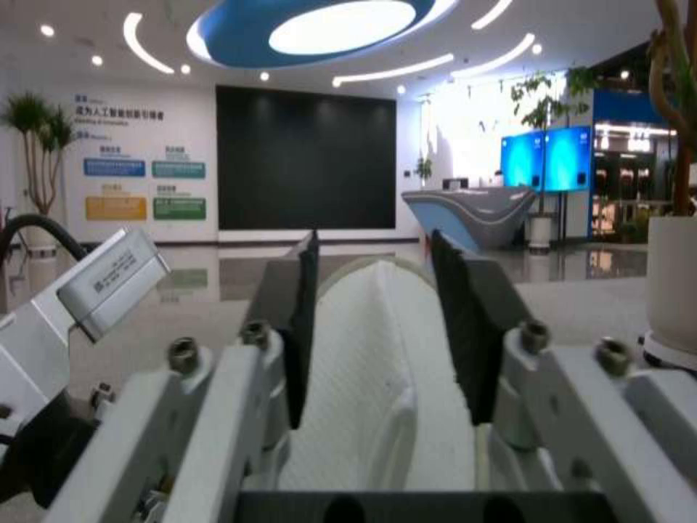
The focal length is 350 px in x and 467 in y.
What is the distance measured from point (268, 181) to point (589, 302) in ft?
15.664

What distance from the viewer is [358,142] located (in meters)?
6.005

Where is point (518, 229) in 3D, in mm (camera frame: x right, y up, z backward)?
(2981, 417, -6143)

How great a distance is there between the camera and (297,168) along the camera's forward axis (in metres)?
5.942

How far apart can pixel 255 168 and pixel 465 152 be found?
357.3 centimetres

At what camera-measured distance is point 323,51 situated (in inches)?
214.88

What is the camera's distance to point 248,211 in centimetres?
573.5

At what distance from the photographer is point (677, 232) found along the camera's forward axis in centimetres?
127.3

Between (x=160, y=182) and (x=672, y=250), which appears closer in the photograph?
(x=672, y=250)

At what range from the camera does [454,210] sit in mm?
6207

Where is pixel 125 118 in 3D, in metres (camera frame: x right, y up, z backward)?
(-3.713, 1.782, -5.722)

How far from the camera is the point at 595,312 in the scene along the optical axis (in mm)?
2253

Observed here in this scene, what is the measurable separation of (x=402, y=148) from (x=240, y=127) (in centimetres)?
277.4

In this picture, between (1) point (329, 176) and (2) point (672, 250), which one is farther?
(1) point (329, 176)

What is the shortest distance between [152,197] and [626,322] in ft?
20.311

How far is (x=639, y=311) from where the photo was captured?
2.277 metres

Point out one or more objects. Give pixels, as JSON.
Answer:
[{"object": "slipper", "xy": [377, 362]}]
